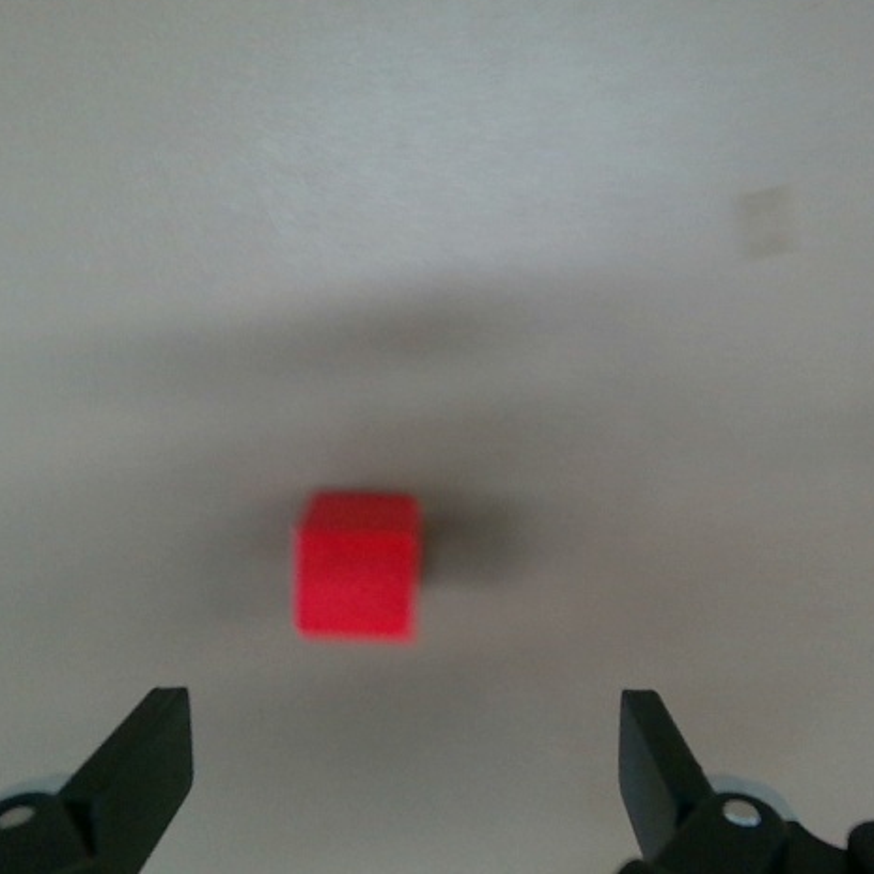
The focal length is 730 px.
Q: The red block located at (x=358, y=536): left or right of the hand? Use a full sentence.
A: The lateral correction needed for the red block located at (x=358, y=536) is to the left.
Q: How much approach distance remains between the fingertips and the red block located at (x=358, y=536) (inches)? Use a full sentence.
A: To be level with the red block located at (x=358, y=536), the gripper must still advance 5.6 inches.
